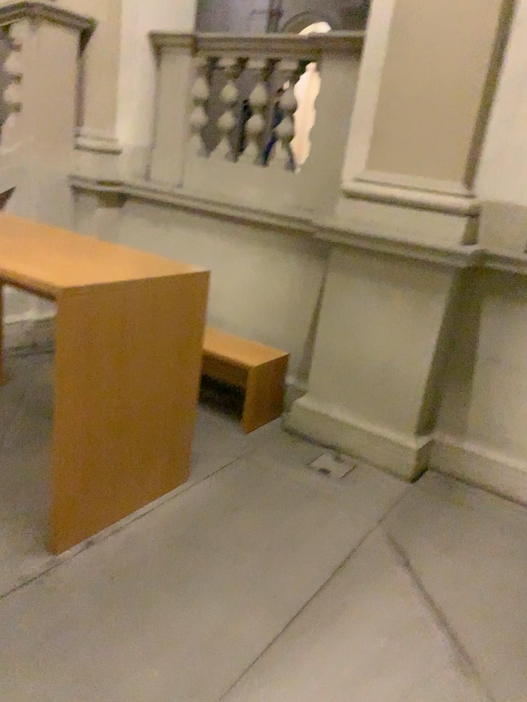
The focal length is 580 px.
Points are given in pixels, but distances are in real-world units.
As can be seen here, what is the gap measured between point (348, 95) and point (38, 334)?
2.82 metres

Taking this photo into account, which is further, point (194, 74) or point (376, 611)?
point (194, 74)

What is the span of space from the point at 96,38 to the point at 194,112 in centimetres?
82

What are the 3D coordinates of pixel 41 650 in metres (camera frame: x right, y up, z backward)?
(-0.71, -0.99, -1.88)

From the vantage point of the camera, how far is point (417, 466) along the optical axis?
3275 mm

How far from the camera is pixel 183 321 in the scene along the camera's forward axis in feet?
8.40

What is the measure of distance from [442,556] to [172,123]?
3425 millimetres

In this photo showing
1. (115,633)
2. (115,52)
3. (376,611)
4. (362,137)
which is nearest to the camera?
(115,633)

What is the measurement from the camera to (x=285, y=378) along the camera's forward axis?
380cm

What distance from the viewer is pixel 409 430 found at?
3232 millimetres

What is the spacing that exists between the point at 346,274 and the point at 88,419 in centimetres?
169

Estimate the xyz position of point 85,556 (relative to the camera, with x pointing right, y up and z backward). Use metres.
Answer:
(-0.71, -0.86, -2.35)

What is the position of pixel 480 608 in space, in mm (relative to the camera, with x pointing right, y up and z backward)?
(875, -1067, -2346)

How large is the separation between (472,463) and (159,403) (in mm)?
1802

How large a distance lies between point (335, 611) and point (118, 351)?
1309mm

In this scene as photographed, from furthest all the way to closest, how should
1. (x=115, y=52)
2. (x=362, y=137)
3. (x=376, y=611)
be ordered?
(x=115, y=52)
(x=362, y=137)
(x=376, y=611)

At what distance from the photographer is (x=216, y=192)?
4168 millimetres

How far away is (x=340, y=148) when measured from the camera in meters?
3.58

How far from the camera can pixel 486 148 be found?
2.93 meters

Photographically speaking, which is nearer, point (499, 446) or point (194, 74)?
point (499, 446)

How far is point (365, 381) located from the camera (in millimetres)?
3357

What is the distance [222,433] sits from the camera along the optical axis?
354 cm

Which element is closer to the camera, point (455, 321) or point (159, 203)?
point (455, 321)
